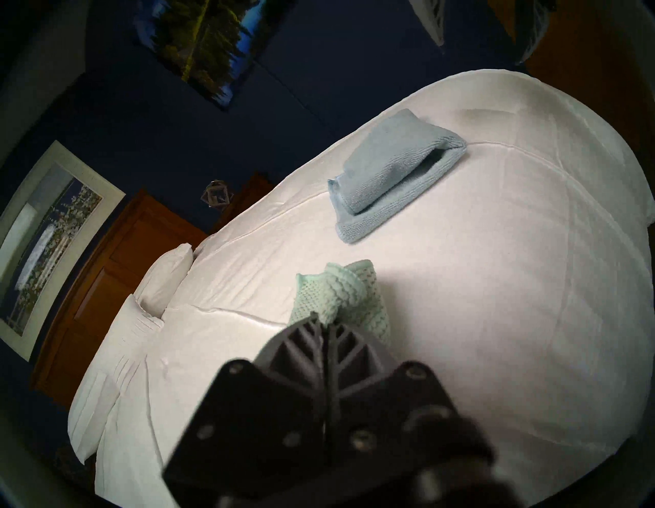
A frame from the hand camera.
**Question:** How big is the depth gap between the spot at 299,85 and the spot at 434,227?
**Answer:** 97.8 cm

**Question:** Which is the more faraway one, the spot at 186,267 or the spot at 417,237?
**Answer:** the spot at 186,267

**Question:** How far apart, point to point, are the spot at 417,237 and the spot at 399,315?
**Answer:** 6.8 cm

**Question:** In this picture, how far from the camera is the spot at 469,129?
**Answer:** 24.5 cm

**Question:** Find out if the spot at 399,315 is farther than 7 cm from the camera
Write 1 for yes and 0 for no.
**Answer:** 1

